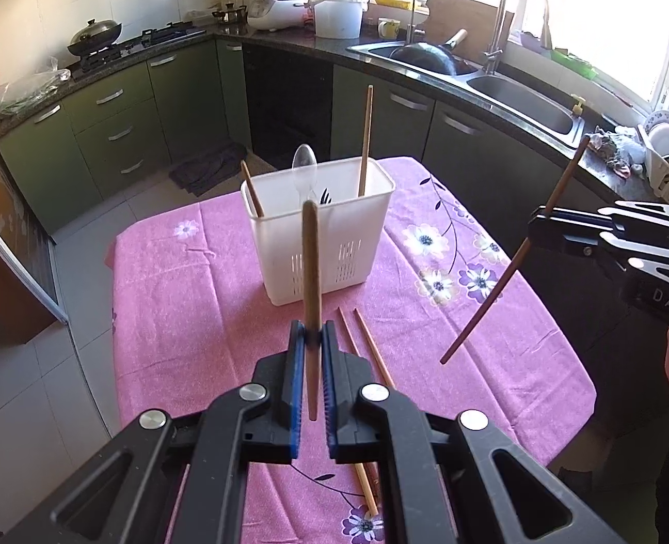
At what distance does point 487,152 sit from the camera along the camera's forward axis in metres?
0.727

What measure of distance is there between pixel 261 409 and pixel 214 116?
1935 mm

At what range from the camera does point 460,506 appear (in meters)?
0.055

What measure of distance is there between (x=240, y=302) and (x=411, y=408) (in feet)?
1.134

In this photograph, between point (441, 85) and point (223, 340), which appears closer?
point (223, 340)

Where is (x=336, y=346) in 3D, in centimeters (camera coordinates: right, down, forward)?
(0.1, 2.5, 10.5)

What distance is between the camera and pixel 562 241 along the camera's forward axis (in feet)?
0.457

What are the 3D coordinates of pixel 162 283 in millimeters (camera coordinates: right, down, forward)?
(-239, 19, 399)

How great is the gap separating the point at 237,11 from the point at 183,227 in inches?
68.99

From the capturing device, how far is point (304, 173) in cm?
31.3

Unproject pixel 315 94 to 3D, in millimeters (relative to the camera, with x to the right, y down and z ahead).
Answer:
(-63, -669, 1071)

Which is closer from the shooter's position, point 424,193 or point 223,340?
point 223,340

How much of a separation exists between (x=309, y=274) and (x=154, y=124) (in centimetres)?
175.9

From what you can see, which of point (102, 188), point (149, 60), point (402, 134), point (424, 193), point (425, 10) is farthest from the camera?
point (102, 188)

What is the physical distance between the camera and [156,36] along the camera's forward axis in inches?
46.30

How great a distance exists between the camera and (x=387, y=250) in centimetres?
45.9

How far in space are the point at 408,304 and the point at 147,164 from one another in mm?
1714

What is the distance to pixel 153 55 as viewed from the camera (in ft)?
3.574

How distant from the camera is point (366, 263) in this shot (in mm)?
385

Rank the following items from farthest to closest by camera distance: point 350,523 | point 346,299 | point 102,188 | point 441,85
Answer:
1. point 102,188
2. point 441,85
3. point 346,299
4. point 350,523

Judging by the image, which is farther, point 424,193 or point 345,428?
point 424,193

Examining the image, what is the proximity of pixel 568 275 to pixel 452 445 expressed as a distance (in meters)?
0.903

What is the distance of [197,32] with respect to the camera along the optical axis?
121.6cm
